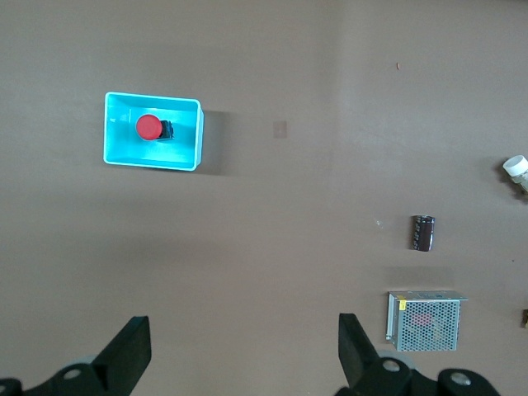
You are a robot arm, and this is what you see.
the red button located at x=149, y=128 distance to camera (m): 0.477
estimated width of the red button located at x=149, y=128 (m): 0.039
